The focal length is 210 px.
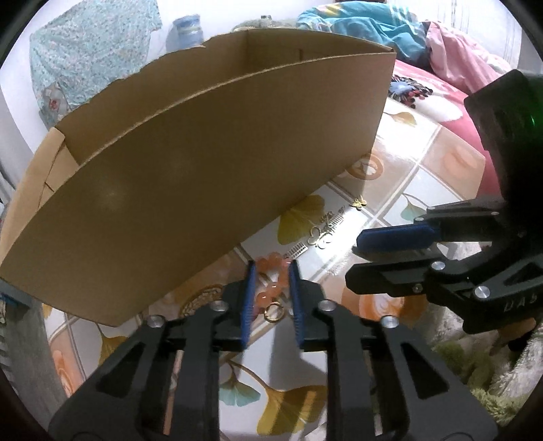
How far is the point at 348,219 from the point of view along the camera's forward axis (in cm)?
15.8

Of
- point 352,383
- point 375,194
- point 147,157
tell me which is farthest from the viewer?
point 375,194

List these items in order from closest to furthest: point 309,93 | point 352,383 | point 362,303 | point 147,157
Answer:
point 352,383, point 147,157, point 309,93, point 362,303

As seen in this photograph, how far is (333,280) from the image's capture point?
0.13 meters

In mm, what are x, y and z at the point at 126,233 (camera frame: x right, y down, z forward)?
(-65, 8, 75)

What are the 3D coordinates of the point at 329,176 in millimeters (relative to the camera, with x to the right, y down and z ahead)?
(48, -34, 173)

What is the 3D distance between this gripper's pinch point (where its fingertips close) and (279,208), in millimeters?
47

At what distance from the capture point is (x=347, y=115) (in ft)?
0.41

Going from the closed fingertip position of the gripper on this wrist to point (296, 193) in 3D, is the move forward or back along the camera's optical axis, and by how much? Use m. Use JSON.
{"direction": "forward", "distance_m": 0.025}

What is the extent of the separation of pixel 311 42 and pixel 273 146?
0.16m

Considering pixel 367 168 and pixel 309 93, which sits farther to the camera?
pixel 367 168

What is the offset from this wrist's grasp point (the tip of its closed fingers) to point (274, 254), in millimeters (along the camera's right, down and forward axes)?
(1, -7, 16)

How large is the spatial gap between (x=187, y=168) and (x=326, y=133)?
0.09 m

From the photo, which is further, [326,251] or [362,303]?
[326,251]

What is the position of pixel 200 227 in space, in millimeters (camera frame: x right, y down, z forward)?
(-40, 6, 109)

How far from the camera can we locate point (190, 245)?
0.374 ft

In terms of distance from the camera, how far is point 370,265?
0.10m

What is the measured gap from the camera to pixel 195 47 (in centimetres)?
18.9

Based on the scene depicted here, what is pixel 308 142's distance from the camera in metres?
0.12

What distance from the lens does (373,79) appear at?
11.4cm

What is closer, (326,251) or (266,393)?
(266,393)

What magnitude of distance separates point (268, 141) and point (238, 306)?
78mm

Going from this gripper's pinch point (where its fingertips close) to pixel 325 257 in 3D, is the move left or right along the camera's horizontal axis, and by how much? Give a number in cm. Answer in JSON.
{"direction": "right", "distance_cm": 3.7}

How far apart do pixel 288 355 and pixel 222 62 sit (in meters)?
0.33

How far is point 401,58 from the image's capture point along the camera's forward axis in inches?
15.83

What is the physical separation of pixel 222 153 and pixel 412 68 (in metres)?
0.64

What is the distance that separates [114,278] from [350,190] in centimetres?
18.7
